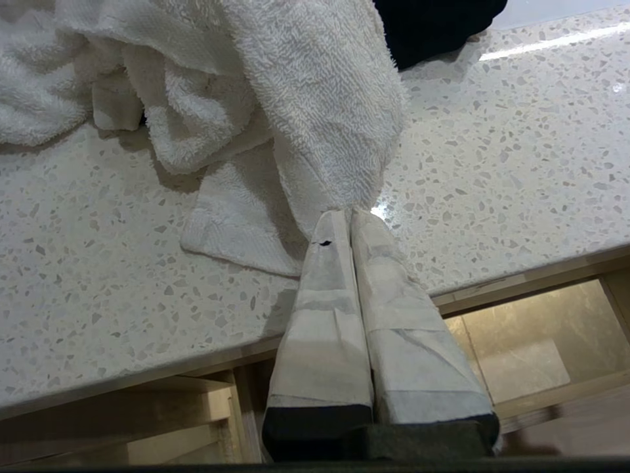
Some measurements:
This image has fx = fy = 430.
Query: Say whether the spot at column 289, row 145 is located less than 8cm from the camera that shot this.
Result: No
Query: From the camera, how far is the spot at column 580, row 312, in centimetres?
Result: 97.6cm
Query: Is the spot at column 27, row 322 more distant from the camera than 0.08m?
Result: Yes
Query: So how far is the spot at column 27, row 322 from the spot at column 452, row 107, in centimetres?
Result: 21.2cm
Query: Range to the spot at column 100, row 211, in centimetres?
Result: 18.8cm
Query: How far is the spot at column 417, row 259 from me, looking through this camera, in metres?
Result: 0.177m
